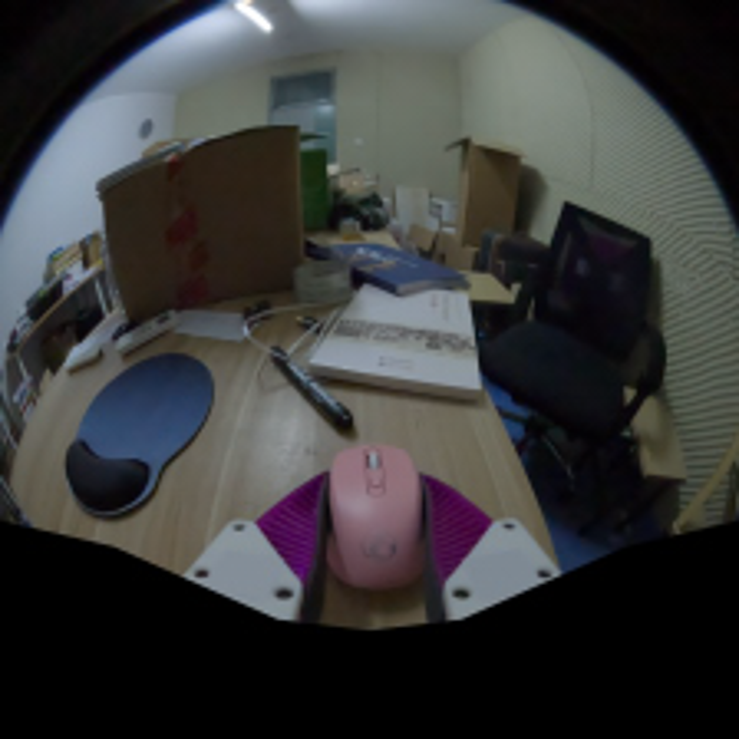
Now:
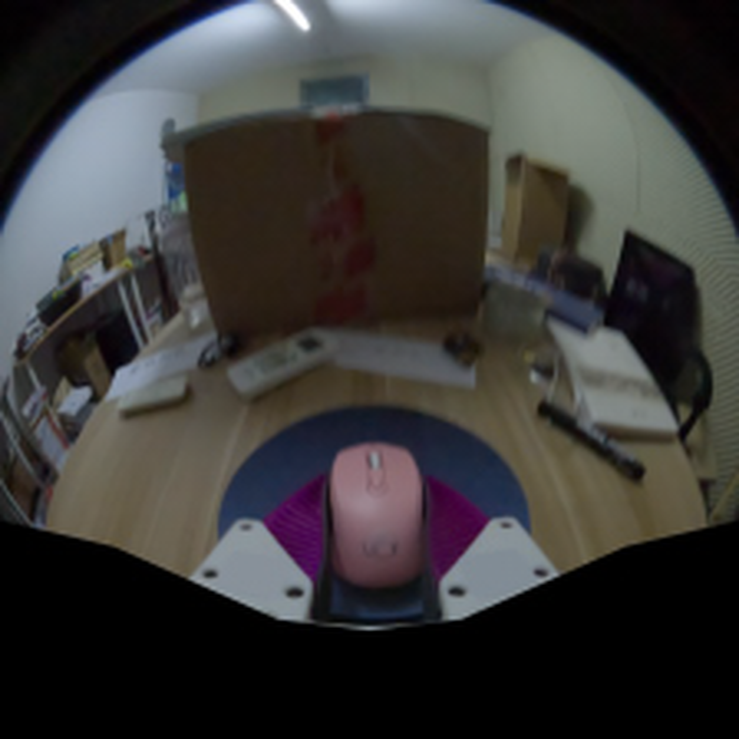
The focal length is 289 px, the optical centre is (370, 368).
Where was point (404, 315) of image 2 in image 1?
[238, 293]
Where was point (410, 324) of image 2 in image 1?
[240, 300]
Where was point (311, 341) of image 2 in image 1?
[165, 317]
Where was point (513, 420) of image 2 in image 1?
[247, 362]
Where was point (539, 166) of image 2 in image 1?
[486, 148]
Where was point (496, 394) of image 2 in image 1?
[252, 344]
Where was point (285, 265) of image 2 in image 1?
[156, 267]
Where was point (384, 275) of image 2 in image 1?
[216, 264]
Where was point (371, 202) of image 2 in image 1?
[200, 215]
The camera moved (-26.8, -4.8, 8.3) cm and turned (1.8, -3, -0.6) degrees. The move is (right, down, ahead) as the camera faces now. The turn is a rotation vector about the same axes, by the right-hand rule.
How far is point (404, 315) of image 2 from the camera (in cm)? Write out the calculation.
Match in image 1: (238, 293)
Lens distortion: too large to triangulate
Depth by eye ~ 41.8 cm
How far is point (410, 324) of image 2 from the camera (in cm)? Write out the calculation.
Match in image 1: (240, 300)
Lens distortion: too large to triangulate
Depth by eye ~ 41.1 cm
